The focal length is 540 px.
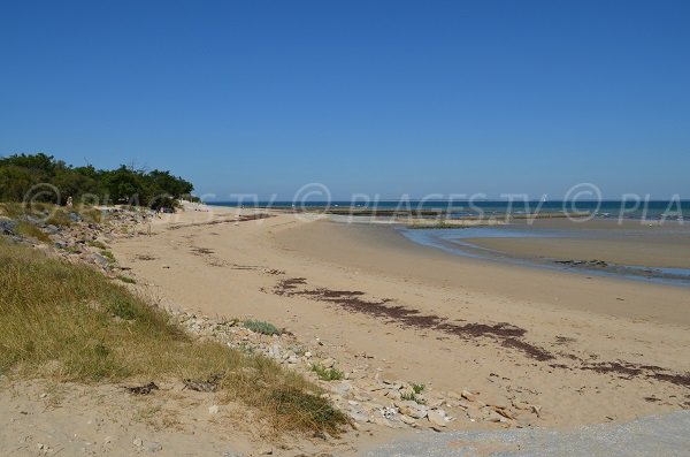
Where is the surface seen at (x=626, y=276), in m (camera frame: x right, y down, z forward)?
(9.96, 1.71, 19.09)

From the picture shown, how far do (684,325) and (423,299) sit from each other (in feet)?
19.1

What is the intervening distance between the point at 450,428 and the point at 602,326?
6988mm

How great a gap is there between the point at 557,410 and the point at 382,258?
1710cm

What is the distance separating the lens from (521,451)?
4887 mm

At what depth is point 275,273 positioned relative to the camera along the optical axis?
1848cm

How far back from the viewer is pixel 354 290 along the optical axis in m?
15.4

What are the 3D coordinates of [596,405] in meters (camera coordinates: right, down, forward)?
(3.37, 2.38, 7.24)

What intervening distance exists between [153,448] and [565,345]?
319 inches

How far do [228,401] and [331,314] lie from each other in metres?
7.06

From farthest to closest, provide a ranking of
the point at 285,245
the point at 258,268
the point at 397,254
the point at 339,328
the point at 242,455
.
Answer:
1. the point at 285,245
2. the point at 397,254
3. the point at 258,268
4. the point at 339,328
5. the point at 242,455

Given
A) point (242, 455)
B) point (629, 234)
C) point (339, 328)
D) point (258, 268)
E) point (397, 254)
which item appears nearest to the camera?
point (242, 455)

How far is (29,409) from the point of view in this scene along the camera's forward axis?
4.52 meters

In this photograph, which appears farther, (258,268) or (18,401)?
(258,268)

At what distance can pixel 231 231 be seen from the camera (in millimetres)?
37750

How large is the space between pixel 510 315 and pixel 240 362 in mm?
7799

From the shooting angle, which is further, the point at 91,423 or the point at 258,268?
the point at 258,268

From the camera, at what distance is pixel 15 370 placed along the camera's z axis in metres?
5.19

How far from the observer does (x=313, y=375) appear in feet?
23.9

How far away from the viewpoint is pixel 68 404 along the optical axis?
4684 mm

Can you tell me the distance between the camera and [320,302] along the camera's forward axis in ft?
44.9

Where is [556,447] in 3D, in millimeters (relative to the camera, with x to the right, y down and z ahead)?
(1974, 2044, 5043)

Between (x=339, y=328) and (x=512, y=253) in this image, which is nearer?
(x=339, y=328)
